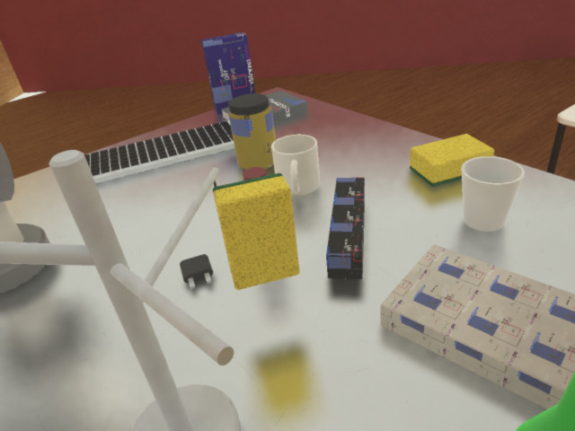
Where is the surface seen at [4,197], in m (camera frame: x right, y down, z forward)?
(-0.373, -0.023, 0.590)

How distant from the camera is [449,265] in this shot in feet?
1.712

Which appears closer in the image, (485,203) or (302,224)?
(485,203)

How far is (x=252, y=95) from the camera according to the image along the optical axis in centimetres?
81.5

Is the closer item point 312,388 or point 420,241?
point 312,388

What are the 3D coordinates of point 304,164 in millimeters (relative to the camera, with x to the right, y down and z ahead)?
(27, -82, 720)

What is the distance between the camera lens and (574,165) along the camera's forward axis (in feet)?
7.365

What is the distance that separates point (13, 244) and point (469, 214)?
544mm

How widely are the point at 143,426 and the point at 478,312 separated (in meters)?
0.346

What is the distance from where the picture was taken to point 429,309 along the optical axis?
470mm

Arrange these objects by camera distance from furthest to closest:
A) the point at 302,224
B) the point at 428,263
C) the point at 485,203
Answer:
the point at 302,224 > the point at 485,203 > the point at 428,263

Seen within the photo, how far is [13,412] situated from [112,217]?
1.172 feet

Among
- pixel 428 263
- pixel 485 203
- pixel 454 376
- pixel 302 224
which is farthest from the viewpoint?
pixel 302 224

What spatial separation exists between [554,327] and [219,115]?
871 mm

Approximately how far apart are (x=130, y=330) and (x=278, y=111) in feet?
2.570

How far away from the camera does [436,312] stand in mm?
465

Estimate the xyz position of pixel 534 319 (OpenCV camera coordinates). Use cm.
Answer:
(24.6, 10.3, 44.4)

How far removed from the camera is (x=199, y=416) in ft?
1.364

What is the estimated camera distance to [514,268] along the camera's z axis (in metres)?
0.553

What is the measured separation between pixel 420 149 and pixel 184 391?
534mm

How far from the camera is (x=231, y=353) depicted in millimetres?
205

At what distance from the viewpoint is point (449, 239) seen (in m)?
0.613
